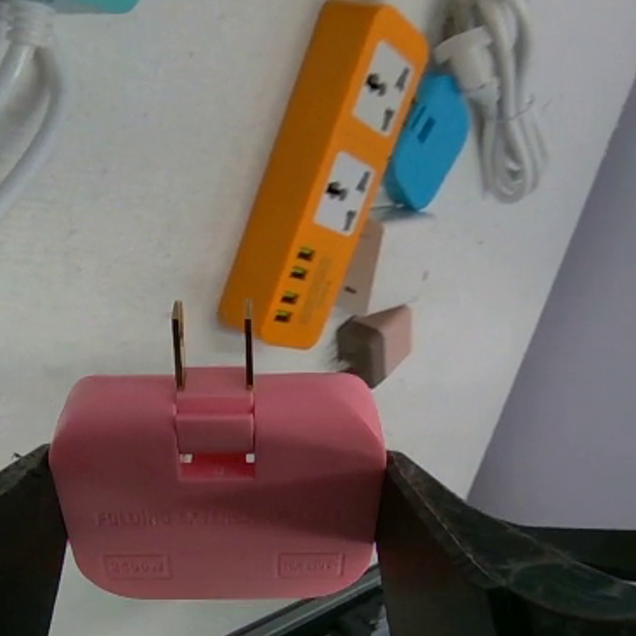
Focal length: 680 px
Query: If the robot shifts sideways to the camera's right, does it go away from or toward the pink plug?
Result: Away from
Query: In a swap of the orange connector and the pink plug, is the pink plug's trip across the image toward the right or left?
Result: Right
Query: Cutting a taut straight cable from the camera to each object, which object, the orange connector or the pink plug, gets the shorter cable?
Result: The pink plug
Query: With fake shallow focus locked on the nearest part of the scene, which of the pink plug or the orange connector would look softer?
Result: The orange connector
